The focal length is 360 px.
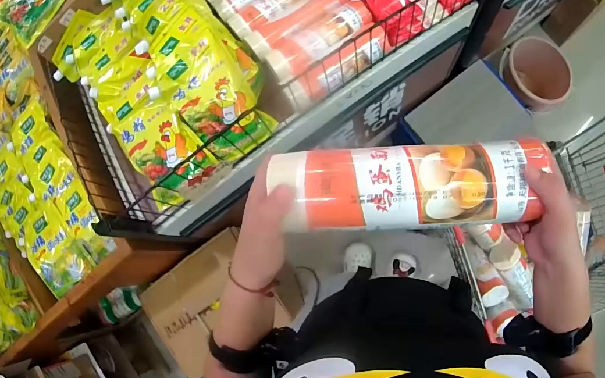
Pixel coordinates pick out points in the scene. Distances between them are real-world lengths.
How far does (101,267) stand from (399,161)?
736 millimetres

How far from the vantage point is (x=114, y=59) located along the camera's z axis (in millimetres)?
699

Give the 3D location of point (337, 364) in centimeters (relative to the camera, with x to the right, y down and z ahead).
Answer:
(2.5, 13.2, 24.6)

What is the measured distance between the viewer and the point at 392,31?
2.100 ft

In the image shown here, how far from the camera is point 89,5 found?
631 millimetres

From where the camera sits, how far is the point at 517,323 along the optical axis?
31.8cm

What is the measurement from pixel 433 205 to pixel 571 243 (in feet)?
0.456

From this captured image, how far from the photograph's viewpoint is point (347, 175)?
0.274m

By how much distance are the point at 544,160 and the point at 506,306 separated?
25.23 inches

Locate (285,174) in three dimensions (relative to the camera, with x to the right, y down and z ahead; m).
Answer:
(-0.013, -0.011, 0.286)

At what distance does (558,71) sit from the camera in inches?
41.34

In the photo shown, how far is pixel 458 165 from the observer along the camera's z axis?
261mm

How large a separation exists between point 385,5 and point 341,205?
54.5 centimetres

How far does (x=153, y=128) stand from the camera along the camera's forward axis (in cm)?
69.2

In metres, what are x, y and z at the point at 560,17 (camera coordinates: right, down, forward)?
(1.300, -0.865, 1.308)

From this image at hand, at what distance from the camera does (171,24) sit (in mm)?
642
